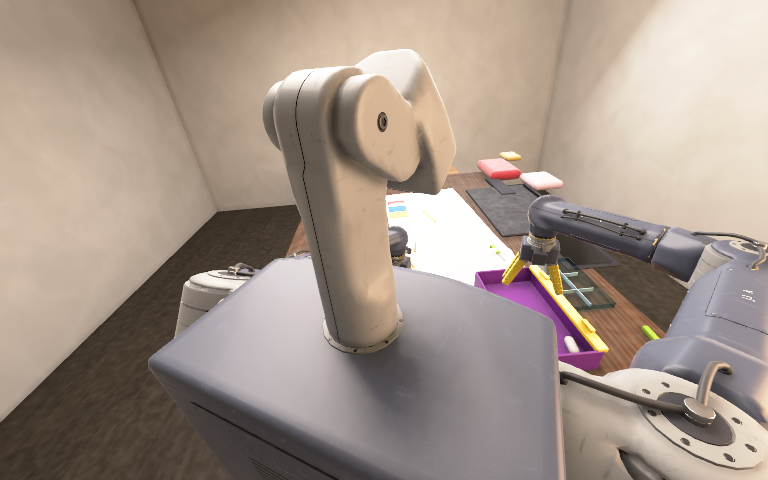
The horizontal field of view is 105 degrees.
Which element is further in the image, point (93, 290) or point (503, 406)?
point (93, 290)

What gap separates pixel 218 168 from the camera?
12.377 ft

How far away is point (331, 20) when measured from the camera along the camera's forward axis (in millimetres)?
3064

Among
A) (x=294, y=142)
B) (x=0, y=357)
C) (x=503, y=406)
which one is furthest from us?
(x=0, y=357)

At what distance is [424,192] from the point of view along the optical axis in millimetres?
224

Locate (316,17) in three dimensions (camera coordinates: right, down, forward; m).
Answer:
(-0.696, -2.293, 3.045)

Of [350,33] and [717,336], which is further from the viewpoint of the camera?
[350,33]

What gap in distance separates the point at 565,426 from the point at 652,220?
2971 mm

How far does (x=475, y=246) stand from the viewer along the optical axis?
1519 mm

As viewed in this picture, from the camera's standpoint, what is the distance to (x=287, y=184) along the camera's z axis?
3925 mm

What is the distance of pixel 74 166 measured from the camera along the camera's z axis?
2198mm

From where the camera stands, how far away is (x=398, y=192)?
224.1 cm

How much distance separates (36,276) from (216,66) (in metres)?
2.53

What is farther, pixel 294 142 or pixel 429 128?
pixel 429 128

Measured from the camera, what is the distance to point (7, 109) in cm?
182.4

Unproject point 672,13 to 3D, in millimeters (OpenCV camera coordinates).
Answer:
(2021, -1587, 2070)

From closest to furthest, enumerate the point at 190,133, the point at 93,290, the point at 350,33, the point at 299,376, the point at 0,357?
1. the point at 299,376
2. the point at 0,357
3. the point at 93,290
4. the point at 350,33
5. the point at 190,133

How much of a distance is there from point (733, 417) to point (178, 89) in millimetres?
4400

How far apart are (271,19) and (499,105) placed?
2.68 m

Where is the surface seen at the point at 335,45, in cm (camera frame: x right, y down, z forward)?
(-52.1, -209.0, 317.5)

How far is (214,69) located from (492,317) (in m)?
4.05

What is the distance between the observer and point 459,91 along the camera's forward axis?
3463 mm

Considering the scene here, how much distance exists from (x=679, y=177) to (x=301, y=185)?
2.95 meters
